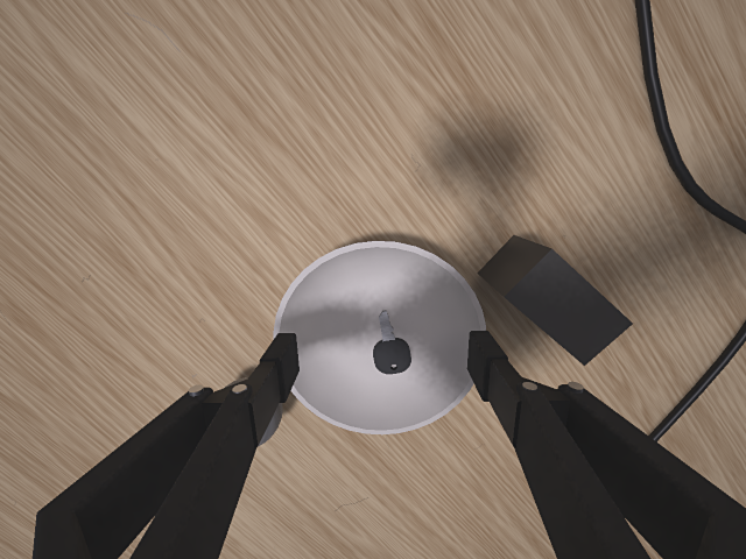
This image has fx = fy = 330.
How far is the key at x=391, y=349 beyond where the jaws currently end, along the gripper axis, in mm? I'd say 29 mm.
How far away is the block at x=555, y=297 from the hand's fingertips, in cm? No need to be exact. About 8 cm.
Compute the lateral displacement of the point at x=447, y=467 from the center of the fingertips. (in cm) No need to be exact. Something like 5 cm to the right.
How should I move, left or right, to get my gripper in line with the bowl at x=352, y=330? Hmm, left.
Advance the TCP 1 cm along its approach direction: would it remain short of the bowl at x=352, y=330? Yes.
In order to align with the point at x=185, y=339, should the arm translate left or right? My answer: left.
